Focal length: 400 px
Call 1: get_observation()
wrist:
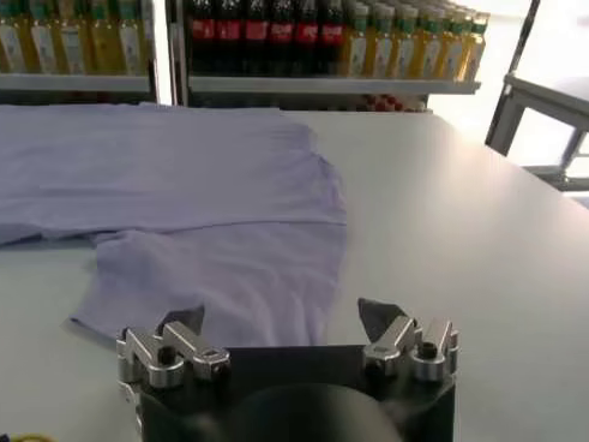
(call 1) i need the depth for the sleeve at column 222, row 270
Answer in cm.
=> Close to 28.7 cm.
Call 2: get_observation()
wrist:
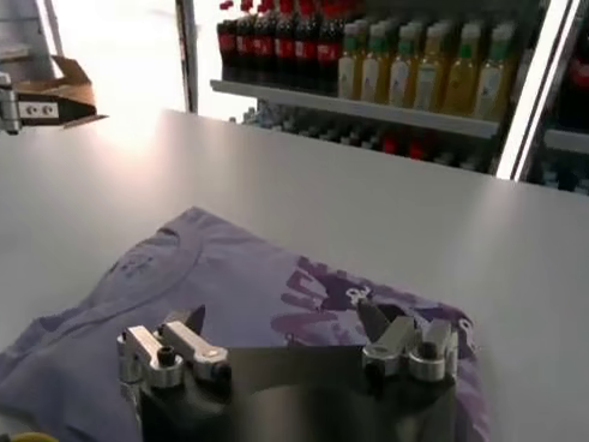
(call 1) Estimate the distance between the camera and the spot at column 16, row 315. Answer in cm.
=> I'd estimate 24.2 cm.
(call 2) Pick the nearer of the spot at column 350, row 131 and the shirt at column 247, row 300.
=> The nearer one is the shirt at column 247, row 300.
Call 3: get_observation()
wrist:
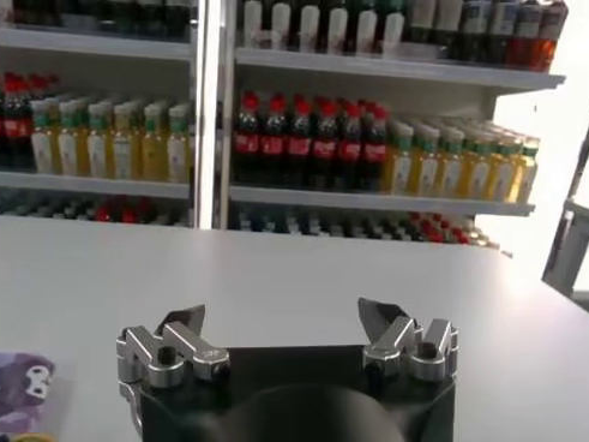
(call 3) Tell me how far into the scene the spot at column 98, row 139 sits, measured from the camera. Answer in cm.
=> Approximately 103.4 cm.
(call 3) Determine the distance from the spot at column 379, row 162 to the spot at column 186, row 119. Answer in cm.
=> I'd say 54.0 cm.
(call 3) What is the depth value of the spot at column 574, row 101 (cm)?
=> Its depth is about 160.5 cm.
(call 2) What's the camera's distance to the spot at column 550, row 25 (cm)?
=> Its depth is about 77.1 cm.
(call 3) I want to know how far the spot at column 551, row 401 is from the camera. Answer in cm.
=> Roughly 30.1 cm from the viewpoint.
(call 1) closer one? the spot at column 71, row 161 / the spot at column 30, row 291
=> The closer one is the spot at column 30, row 291.
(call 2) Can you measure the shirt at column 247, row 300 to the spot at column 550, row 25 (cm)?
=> Roughly 82.5 cm in a straight line.
